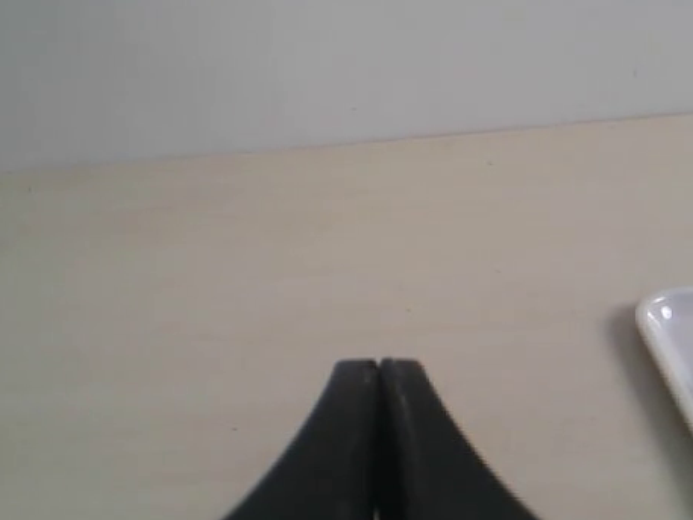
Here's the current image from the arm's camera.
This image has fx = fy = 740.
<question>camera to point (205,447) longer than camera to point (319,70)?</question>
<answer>Nope</answer>
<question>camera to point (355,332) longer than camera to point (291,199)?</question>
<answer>Nope</answer>
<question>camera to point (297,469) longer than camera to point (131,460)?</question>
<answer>Nope</answer>
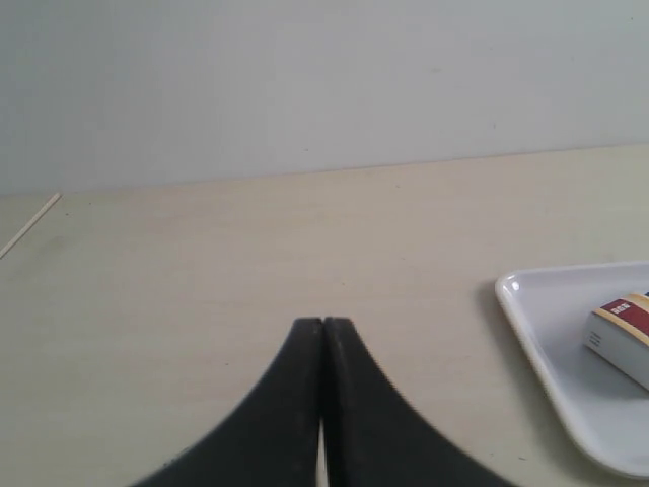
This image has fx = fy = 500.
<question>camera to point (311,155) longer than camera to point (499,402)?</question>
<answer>Yep</answer>
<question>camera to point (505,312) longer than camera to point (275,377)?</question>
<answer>Yep</answer>
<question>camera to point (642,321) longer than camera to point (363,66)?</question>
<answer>Nope</answer>
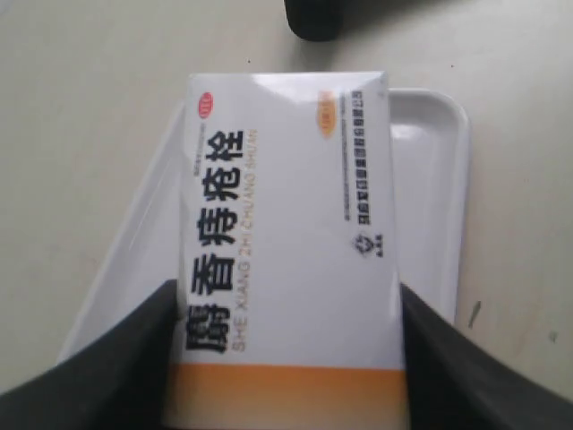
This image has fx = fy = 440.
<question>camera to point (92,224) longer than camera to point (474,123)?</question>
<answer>Yep</answer>
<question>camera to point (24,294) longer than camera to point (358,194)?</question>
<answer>Yep</answer>
